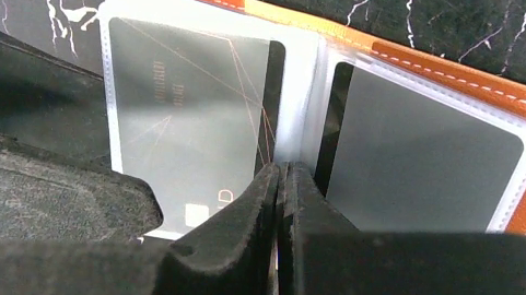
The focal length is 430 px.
- Is the grey credit card at pixel (196, 94) located at the right of the gripper, in this picture? Answer yes or no.
- no
- What's the forward offset of the grey credit card at pixel (196, 94) from the fingertips along the tool axis (cm)?
- approx. 1.5 centimetres
